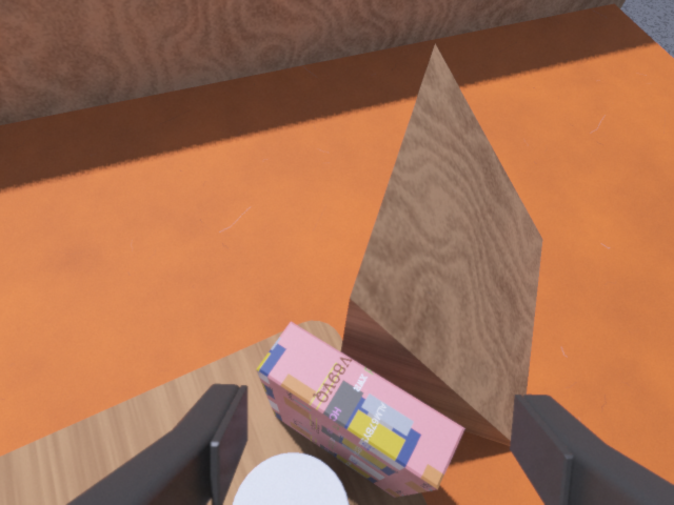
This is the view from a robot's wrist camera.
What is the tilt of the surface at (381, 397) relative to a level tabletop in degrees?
0 deg

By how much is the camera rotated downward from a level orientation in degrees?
60 deg

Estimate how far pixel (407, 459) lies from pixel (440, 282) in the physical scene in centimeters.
6.8 cm

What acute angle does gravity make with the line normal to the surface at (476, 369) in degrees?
49 deg

